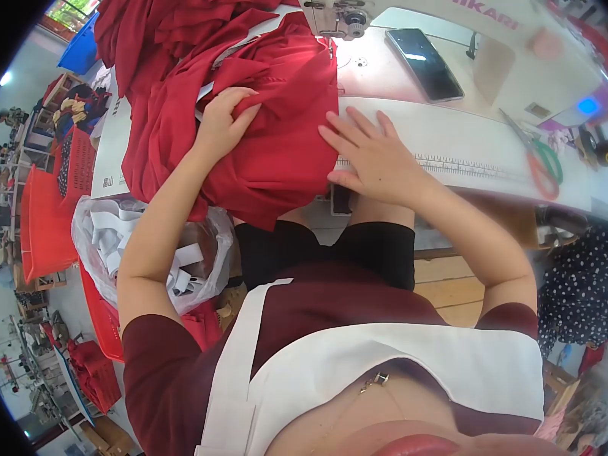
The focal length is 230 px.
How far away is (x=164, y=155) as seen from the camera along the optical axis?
30.1cm

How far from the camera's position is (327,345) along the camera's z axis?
0.16m

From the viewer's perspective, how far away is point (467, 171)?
0.891 ft

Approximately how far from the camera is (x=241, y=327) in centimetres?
19.1

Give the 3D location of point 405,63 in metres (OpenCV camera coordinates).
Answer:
(0.153, -0.266, 0.277)

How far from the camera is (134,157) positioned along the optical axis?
0.32 metres

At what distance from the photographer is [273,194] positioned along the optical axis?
351 mm

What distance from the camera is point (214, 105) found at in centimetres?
26.6

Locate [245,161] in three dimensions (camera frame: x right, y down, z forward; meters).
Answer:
(-0.083, -0.093, 0.311)

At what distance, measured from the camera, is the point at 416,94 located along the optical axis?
28.1cm

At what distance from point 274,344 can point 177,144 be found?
296 millimetres

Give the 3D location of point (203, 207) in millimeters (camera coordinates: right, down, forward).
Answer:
(-165, -34, 357)

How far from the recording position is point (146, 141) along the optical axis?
1.044ft
